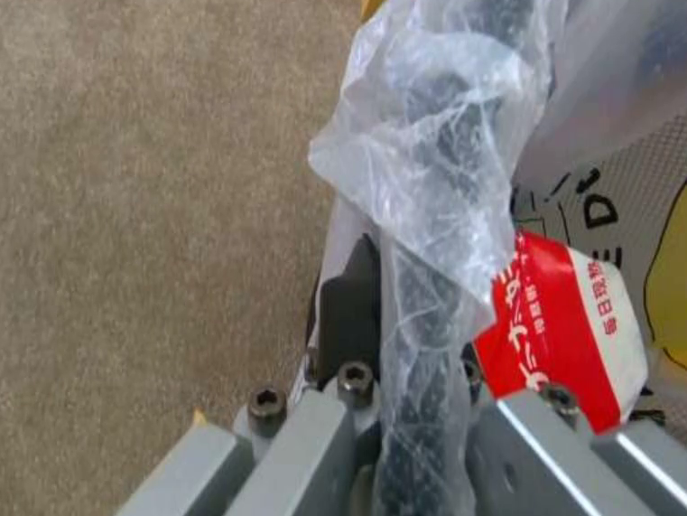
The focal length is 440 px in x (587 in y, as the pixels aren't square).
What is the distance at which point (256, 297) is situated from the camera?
40.6 cm

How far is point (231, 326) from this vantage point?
388 millimetres

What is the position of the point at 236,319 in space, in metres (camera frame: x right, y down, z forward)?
(-0.096, 0.041, 0.392)

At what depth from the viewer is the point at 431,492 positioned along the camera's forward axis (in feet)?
0.31

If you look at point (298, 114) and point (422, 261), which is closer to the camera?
point (422, 261)

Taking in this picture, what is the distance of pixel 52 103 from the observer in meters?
0.40

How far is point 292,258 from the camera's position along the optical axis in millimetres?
431

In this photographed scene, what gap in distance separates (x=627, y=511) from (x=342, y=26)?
1.834 feet

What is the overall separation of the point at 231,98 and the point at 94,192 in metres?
0.16

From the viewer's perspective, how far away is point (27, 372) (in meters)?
0.32

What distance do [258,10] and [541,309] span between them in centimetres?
43.1

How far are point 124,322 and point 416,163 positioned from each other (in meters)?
0.33

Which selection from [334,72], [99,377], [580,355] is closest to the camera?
[580,355]

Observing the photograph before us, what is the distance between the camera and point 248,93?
47.9cm

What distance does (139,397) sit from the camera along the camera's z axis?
0.34 meters

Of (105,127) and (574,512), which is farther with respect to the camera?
(105,127)

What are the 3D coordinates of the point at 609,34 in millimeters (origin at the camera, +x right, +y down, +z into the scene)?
(90, -57, 151)
